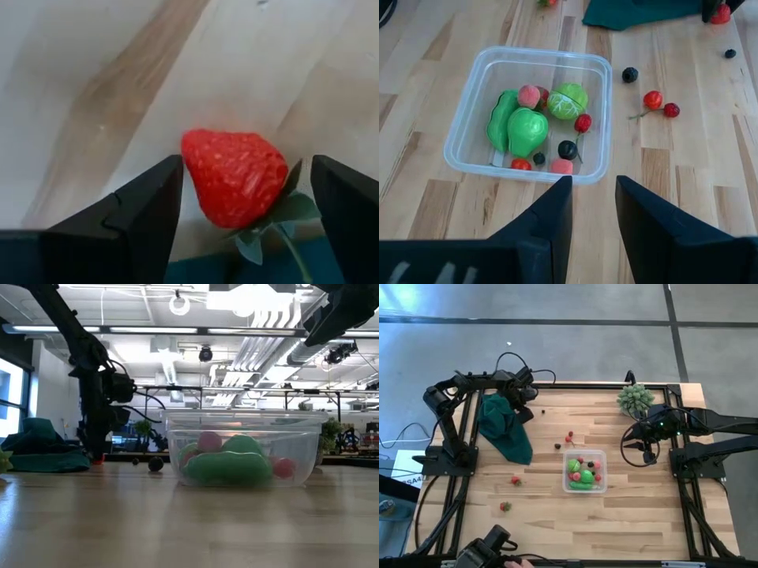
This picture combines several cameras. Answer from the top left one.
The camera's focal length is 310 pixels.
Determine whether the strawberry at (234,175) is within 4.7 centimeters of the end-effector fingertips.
Yes
